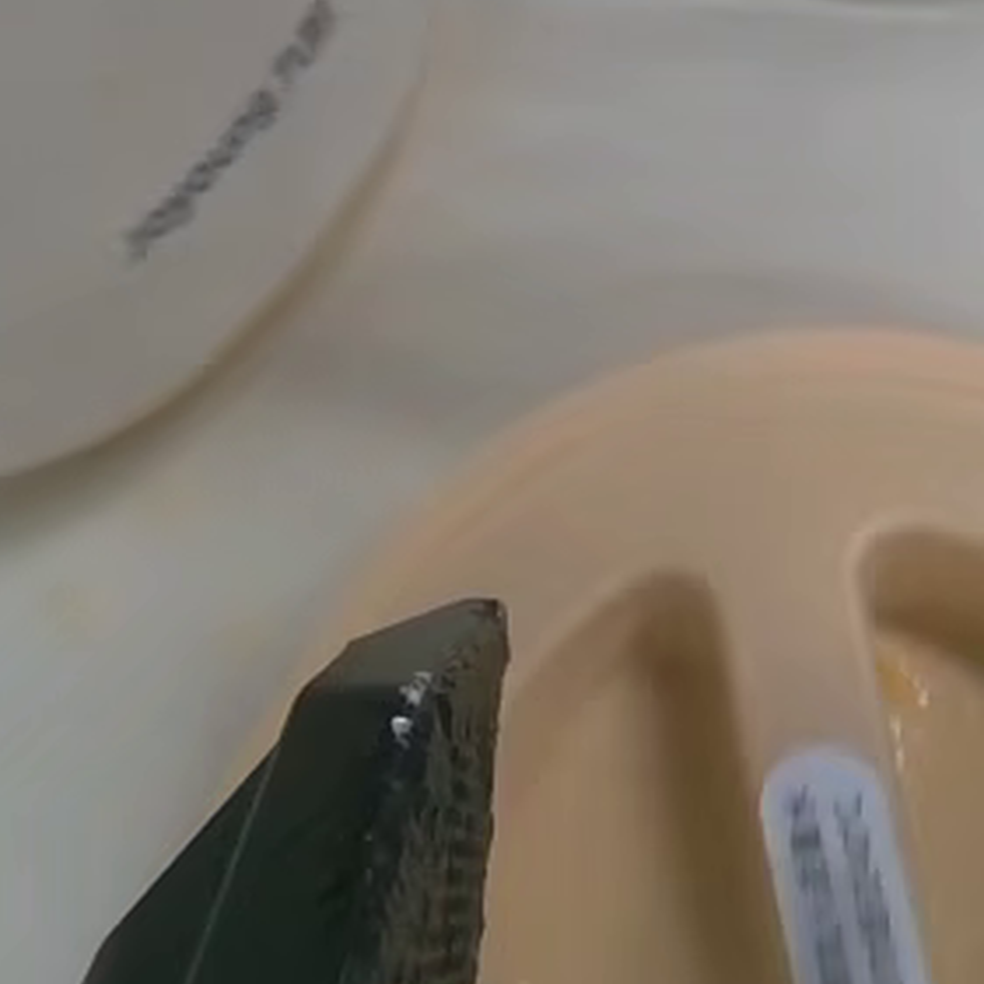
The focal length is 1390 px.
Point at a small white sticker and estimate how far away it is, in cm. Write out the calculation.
Location: (828, 814)
Edges: (791, 972), (918, 946)
Apparent span = sqrt((918 - 791)^2 + (972 - 946)^2) = 130 px
Actual span: about 1.2 cm
Distance from the camera = focal length * actual span / apparent span = 1390 * 1.2 / 130 = 12.8 cm
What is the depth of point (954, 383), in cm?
15.9
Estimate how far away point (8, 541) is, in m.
0.182
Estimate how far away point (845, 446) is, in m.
0.152
